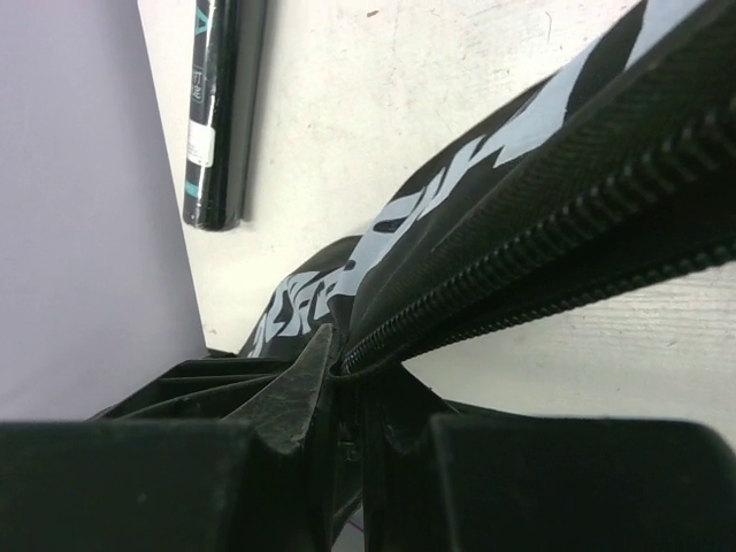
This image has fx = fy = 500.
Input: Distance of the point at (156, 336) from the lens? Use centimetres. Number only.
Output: 72.6
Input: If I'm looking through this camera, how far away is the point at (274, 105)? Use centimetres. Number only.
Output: 52.3
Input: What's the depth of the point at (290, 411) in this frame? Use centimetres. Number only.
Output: 8.3
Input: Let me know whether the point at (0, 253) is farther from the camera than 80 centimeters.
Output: No
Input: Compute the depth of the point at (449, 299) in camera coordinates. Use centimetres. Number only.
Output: 8.3
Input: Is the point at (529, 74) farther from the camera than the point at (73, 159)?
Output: No
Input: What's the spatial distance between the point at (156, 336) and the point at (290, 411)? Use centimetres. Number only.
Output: 71.2
